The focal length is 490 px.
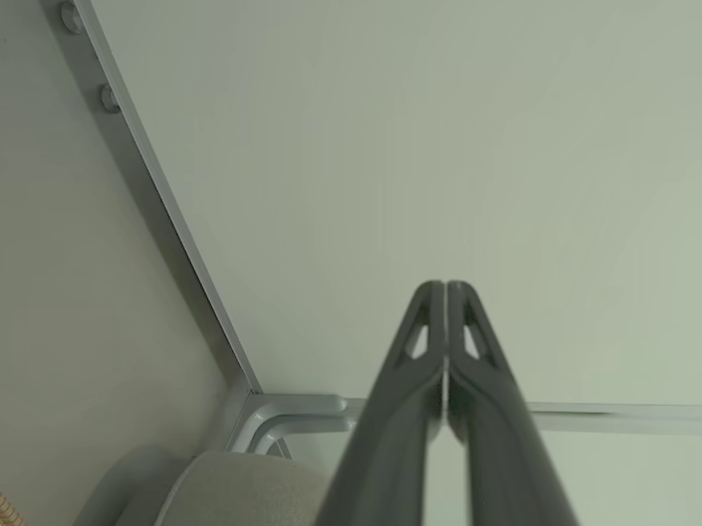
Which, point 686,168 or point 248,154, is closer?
point 686,168

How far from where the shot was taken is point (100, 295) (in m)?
0.679

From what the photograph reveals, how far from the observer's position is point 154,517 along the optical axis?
26.40 inches

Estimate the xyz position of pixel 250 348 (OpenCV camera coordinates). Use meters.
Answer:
(-0.165, 0.143, 0.846)

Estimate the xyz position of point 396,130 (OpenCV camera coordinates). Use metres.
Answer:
(0.054, -0.154, 0.564)

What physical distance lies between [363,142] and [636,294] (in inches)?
16.32

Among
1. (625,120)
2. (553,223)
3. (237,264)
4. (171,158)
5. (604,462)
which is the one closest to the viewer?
(625,120)

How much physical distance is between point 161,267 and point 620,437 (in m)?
0.818

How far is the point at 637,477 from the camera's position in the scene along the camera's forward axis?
2.753 feet

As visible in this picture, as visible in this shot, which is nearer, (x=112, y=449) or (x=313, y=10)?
(x=313, y=10)

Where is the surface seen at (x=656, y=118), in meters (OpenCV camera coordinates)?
(0.324, -0.156, 0.472)

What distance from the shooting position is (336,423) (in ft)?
2.965

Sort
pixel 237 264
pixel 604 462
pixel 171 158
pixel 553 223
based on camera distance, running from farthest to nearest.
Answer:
1. pixel 604 462
2. pixel 237 264
3. pixel 171 158
4. pixel 553 223

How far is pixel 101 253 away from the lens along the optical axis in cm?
68.4

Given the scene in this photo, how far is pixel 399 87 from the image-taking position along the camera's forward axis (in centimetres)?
53.4

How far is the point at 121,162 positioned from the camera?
0.722 meters

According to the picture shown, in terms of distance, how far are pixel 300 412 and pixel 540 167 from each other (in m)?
0.625

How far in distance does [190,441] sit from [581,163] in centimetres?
75.0

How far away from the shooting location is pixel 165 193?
0.695m

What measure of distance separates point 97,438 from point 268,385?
29.1cm

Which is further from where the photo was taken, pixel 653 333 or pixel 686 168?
pixel 653 333

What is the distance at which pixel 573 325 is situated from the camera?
666mm

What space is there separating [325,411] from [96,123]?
22.67 inches
